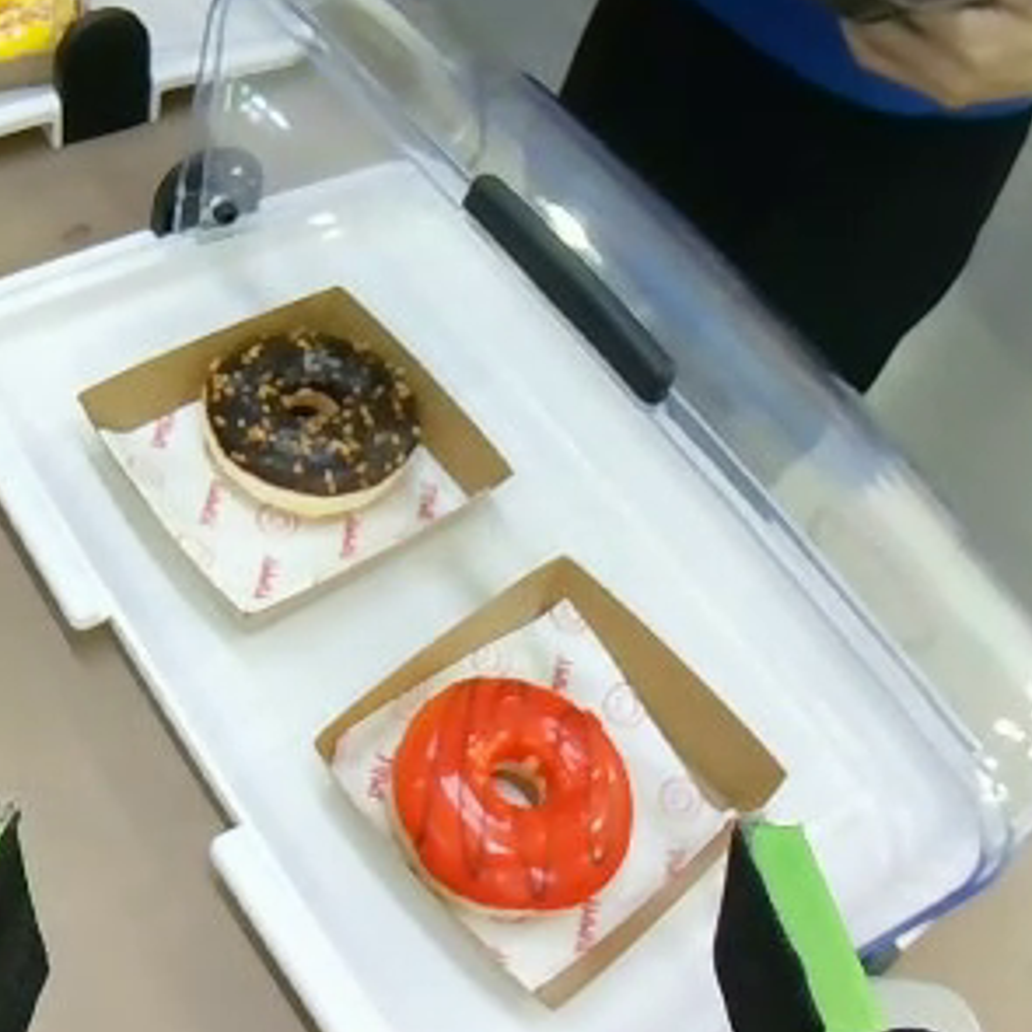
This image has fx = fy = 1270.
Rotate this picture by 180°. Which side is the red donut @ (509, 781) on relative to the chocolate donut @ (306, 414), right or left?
left
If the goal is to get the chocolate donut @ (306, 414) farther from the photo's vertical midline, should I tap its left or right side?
right
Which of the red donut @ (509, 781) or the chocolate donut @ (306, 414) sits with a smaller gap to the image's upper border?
the chocolate donut
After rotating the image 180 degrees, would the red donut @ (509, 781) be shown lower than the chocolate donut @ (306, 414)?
no
